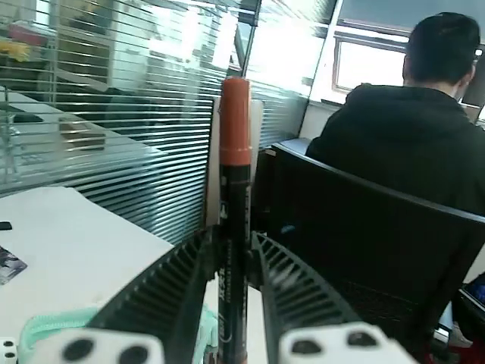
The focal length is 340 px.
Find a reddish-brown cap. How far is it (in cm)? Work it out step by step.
Location: (233, 106)
Edges: (235, 76), (235, 165)
Apparent span = 165 - 76 = 89 px
True span ≈ 2.9 cm
Distance from the camera = focal length · true span / apparent span = 340 · 2.9 / 89 = 11.1 cm
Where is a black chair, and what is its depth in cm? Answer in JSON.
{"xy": [364, 228], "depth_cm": 71.4}
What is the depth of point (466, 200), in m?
0.747
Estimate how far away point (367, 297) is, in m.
0.765
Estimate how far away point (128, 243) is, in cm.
63.6
